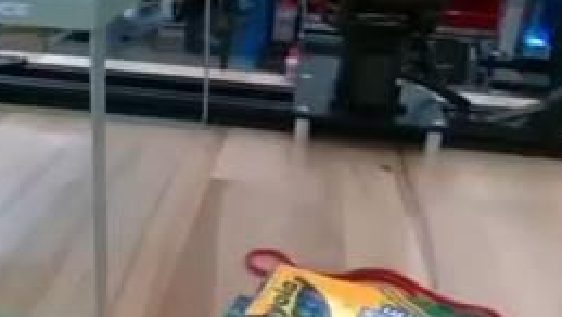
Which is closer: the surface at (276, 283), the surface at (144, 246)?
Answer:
The surface at (276, 283)
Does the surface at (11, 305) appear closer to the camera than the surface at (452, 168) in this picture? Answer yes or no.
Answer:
Yes
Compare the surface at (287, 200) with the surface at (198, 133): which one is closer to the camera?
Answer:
The surface at (287, 200)
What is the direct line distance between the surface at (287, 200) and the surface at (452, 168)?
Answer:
155 mm
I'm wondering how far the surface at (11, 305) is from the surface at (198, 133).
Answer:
276 mm
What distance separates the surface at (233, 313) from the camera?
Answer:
336 mm
